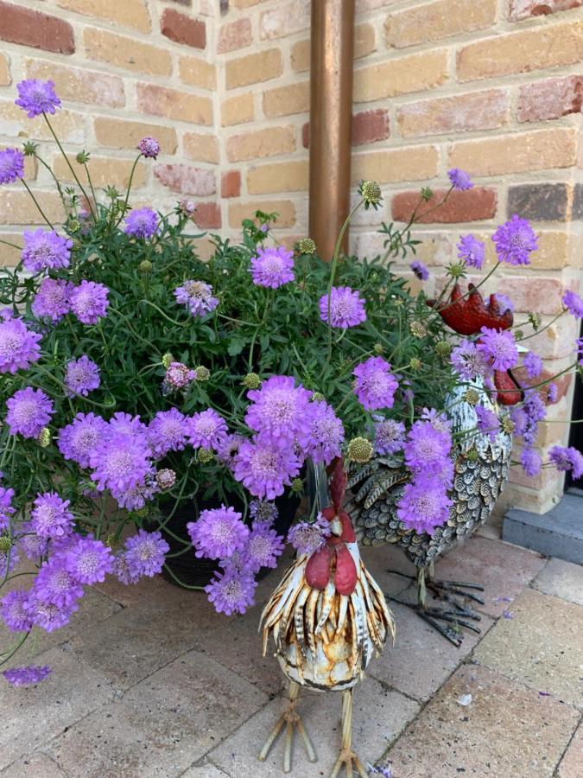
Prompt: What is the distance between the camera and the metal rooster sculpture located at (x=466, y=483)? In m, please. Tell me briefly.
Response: Roughly 1.36 m from the viewpoint.

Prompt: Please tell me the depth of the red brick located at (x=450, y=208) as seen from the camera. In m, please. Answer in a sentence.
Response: The camera is 1.74 m from the red brick located at (x=450, y=208).

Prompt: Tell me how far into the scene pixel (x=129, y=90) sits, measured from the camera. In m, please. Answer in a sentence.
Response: The depth is 1.91 m.

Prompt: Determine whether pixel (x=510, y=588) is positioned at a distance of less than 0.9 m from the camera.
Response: No

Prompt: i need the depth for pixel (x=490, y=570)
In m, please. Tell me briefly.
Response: Approximately 1.67 m.

